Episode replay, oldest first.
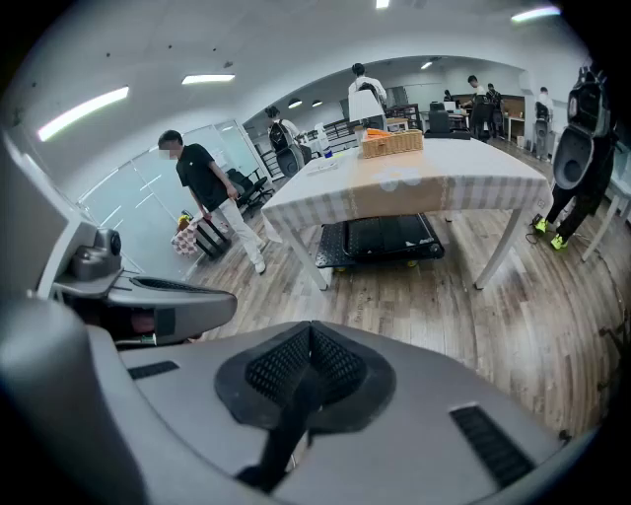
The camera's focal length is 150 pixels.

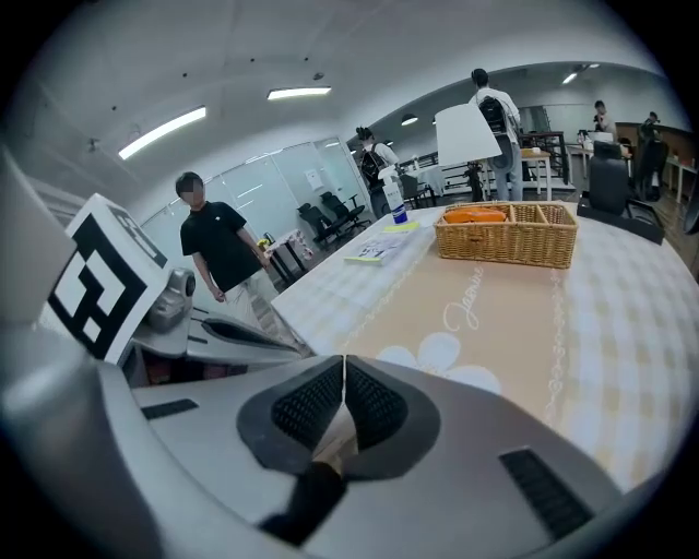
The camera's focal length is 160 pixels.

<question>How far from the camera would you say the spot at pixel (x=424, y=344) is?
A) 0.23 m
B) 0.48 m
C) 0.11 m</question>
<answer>A) 0.23 m</answer>
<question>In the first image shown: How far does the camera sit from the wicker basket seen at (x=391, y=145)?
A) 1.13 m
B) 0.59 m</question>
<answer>B) 0.59 m</answer>
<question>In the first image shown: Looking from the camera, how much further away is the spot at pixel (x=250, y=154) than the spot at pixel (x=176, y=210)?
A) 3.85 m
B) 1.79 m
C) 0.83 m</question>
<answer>B) 1.79 m</answer>
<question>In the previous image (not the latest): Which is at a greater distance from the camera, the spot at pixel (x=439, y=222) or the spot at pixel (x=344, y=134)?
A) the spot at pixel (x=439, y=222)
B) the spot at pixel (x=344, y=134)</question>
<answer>B) the spot at pixel (x=344, y=134)</answer>
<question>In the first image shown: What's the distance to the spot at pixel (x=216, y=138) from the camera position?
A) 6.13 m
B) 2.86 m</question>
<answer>B) 2.86 m</answer>
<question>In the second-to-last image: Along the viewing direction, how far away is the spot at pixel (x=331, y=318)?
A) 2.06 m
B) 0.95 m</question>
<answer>B) 0.95 m</answer>
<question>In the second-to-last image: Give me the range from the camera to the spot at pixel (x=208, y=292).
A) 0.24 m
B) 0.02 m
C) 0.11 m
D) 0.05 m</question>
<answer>C) 0.11 m</answer>
